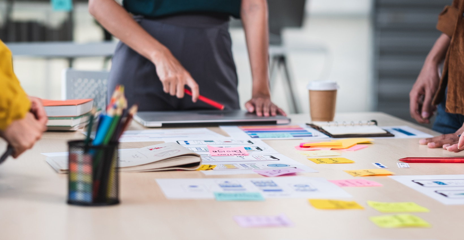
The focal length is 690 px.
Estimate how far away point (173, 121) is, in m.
1.584
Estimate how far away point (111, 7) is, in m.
1.729
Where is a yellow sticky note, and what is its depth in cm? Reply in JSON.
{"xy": [397, 207], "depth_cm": 92.7}
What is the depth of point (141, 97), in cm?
181.5
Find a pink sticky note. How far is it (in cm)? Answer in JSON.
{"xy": [263, 221], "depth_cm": 86.8}
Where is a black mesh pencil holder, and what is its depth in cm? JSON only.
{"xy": [92, 174], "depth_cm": 88.0}
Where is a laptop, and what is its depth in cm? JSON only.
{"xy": [204, 118], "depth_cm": 164.3}
